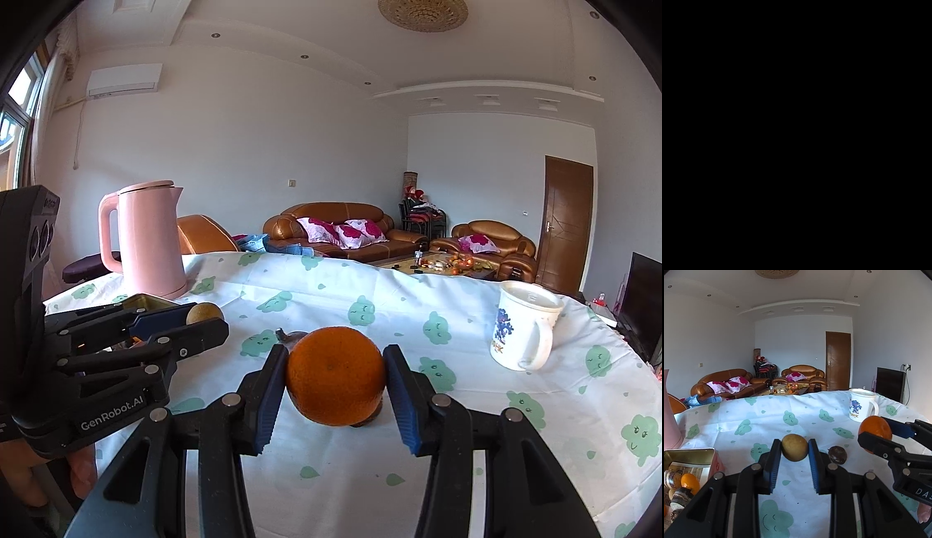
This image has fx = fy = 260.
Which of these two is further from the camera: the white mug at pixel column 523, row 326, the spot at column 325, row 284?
The spot at column 325, row 284 is the farther one.
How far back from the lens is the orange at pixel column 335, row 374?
Roughly 9.8 cm.
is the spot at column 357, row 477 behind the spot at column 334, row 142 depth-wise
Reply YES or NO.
NO
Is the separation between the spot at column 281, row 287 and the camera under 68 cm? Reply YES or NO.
YES
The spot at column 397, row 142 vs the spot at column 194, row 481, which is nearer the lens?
the spot at column 194, row 481
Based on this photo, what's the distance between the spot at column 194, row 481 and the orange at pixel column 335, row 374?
I get 15.2 cm.
